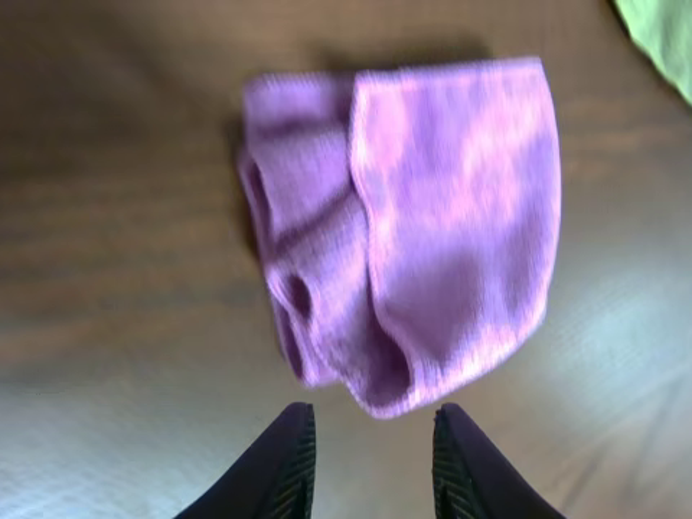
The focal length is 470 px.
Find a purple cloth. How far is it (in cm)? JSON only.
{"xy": [400, 165], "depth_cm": 19.7}
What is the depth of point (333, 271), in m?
0.168
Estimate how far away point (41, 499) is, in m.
0.155
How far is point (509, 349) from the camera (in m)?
0.190
